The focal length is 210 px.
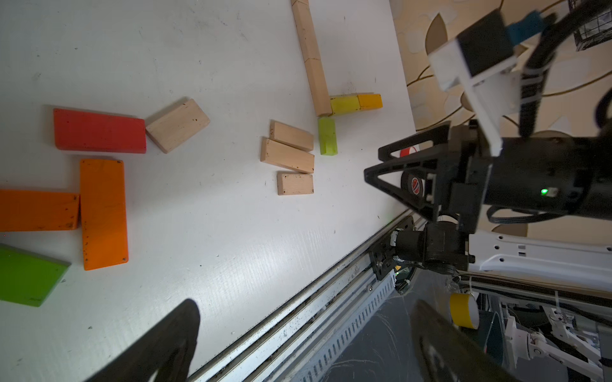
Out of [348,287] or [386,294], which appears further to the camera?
[386,294]

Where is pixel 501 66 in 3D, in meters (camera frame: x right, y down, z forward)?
(0.134, -0.080, 0.145)

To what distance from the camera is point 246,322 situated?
26.7 cm

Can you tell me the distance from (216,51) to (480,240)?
0.498 meters

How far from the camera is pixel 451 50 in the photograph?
15.3cm

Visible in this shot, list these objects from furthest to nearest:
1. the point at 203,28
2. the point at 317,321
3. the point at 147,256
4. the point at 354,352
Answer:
the point at 354,352, the point at 317,321, the point at 203,28, the point at 147,256

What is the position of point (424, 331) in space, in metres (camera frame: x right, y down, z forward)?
(0.047, 0.052, 0.084)

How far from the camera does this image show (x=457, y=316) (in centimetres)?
63.5

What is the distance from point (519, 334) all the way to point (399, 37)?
1306 millimetres

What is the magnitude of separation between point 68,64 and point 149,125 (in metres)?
0.075

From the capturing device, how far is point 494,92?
0.513ft

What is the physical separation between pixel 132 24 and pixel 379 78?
48.8 cm

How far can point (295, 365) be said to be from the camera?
11.79 inches

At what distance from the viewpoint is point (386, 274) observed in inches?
18.05

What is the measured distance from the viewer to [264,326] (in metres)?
0.279

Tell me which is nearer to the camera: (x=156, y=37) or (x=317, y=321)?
(x=156, y=37)

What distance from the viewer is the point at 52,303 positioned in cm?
17.1

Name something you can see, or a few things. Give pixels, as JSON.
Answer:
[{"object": "green plank", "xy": [26, 277]}]
